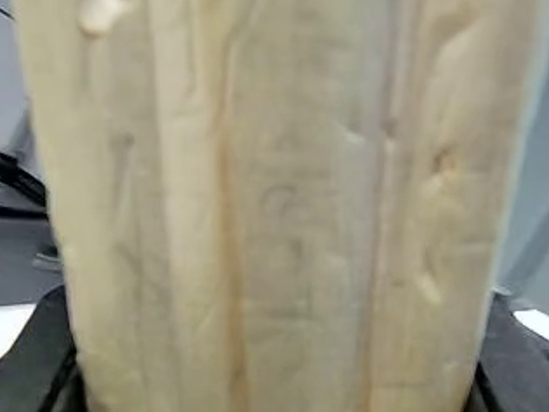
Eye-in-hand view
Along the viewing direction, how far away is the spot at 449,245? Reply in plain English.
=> Around 5.3 centimetres.
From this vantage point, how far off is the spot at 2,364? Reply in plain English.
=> Depth: 6.4 centimetres.
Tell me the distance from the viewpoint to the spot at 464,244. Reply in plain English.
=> Around 5.3 centimetres.
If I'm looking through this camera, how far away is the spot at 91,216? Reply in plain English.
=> It's about 5.3 centimetres away.
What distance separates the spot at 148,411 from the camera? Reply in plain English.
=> Maybe 6.0 centimetres.
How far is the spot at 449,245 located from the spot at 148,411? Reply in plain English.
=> approx 3.8 centimetres
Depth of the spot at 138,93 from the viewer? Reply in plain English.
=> That's 4.9 centimetres.
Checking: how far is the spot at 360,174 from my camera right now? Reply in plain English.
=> The camera is 5.0 centimetres from the spot at 360,174.
